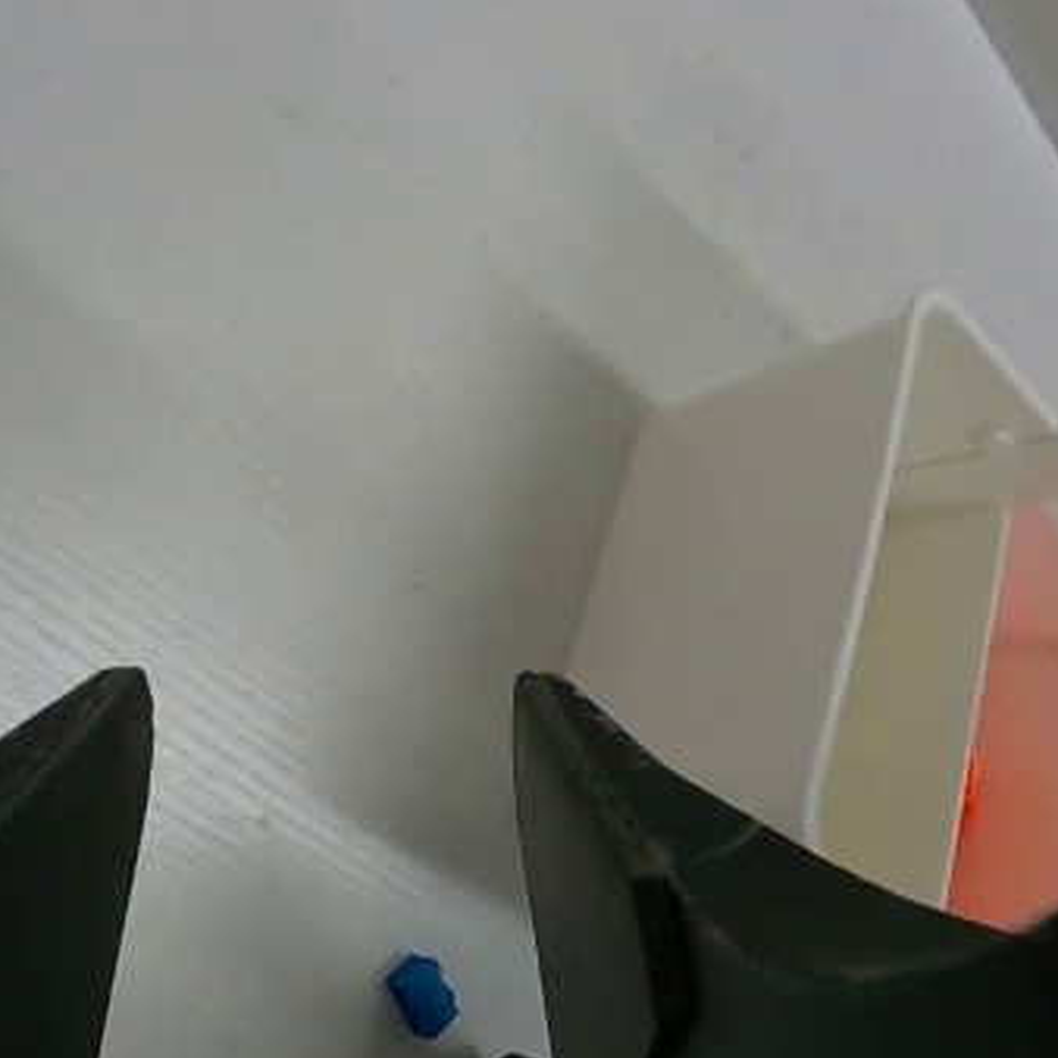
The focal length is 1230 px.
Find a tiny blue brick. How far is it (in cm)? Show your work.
Pixel: (421, 990)
Edges: (404, 958), (440, 1031)
Apparent size = √((440 - 404)² + (1031 - 958)²) = 81 px
Real size ≈ 1.9 cm
Distance = focal length · real size / apparent size = 1230 · 1.9 / 81 = 28.9 cm
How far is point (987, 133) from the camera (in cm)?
49.8
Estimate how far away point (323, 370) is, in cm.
28.6
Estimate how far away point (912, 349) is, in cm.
26.9
